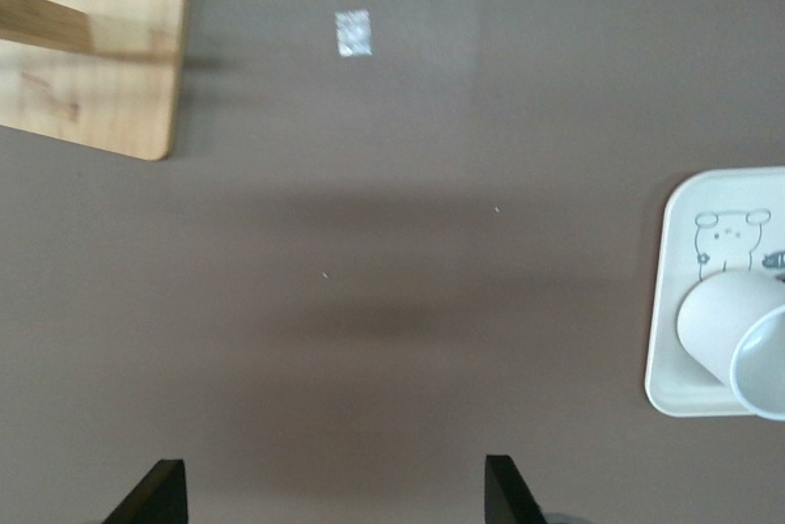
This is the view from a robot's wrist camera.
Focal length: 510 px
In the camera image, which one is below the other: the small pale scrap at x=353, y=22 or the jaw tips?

The jaw tips.

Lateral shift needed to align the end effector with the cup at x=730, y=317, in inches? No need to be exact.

11 in to the right.

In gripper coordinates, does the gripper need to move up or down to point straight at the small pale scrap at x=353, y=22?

Up.

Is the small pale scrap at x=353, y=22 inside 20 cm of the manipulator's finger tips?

Nope.

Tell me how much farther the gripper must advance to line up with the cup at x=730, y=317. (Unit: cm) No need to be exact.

20 cm.

